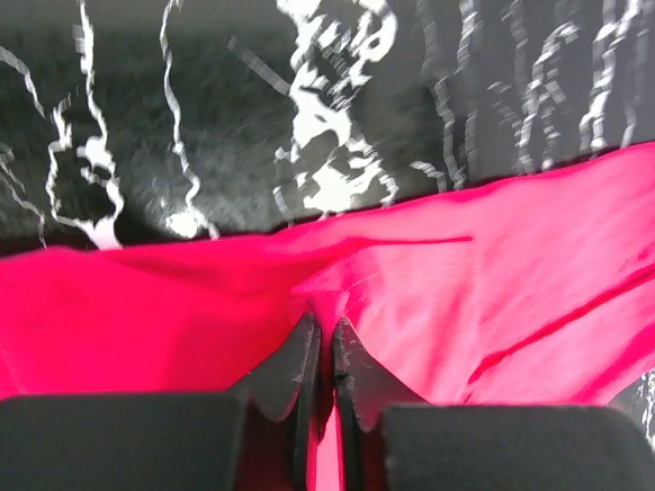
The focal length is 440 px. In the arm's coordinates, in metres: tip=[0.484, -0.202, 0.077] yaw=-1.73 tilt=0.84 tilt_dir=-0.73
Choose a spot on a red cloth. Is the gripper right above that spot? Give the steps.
Red cloth: at (530, 289)
Going straight down, the gripper lands at: (272, 298)
Error right in the image ≈ 0.188 m
Error up in the image ≈ -0.018 m (measured parallel to the ground, though from here the point appears above the landing spot)
Image right, in the arm's axes = (cos(yaw), sin(yaw)) = (cos(-1.73), sin(-1.73)) = (-0.159, -0.987)
Image up, in the arm's axes = (-sin(yaw), cos(yaw)) = (0.987, -0.159)
Move = error right × image right + error up × image up = 0.188 × (-0.159, -0.987) + (-0.018) × (0.987, -0.159) = (-0.048, -0.183) m
New position = tip + move = (0.484, -0.202) + (-0.048, -0.183) = (0.436, -0.385) m
Distance to move = √((-0.048)² + (-0.183)²) = 0.189 m
Lined up (within 0.02 m)? 0.189 ≥ 0.02, so no
